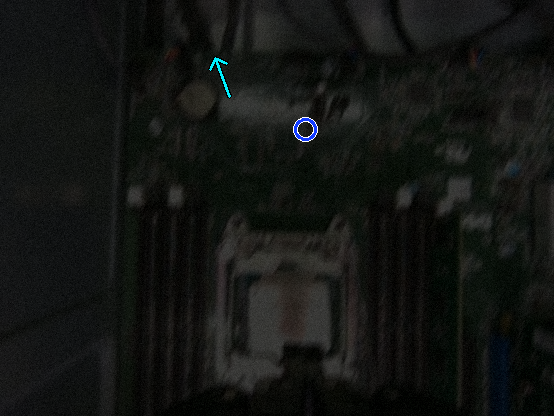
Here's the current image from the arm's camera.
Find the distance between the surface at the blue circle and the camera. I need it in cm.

The surface at the blue circle sits about 19 centimetres away.

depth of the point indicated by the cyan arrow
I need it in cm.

The depth is 19 centimetres.

